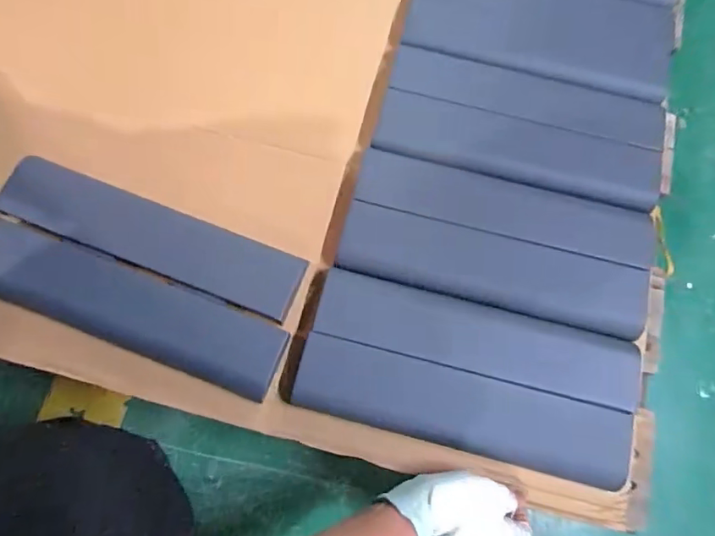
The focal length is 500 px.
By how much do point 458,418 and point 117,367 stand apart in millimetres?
346

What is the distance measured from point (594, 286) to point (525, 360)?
0.373ft

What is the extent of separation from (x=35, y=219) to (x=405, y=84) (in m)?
0.432

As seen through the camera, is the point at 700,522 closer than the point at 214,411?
No

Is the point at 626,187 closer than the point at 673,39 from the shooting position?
Yes

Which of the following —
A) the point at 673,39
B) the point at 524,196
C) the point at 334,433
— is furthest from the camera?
the point at 673,39

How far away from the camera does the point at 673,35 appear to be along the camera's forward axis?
0.659m

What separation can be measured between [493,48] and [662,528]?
2.010 ft

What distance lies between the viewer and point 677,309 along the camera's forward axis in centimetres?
68.9

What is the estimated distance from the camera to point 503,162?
0.571 m

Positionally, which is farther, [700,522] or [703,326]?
[703,326]

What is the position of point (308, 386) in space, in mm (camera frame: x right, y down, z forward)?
(-48, 117, 494)

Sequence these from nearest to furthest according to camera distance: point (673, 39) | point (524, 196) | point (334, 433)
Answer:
point (334, 433), point (524, 196), point (673, 39)

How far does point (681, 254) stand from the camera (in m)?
0.707

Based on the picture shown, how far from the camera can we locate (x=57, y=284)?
0.510m

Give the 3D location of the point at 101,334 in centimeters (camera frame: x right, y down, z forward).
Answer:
(-26.3, 6.8, 51.0)

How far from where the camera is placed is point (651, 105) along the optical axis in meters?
0.609

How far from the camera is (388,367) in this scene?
497 mm

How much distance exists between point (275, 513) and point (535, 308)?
0.371 metres

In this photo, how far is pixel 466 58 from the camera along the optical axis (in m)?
0.613

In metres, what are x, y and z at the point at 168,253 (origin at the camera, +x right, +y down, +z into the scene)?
(-0.197, -0.015, 0.522)

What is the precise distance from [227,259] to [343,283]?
124mm

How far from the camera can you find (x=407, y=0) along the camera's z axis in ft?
2.144
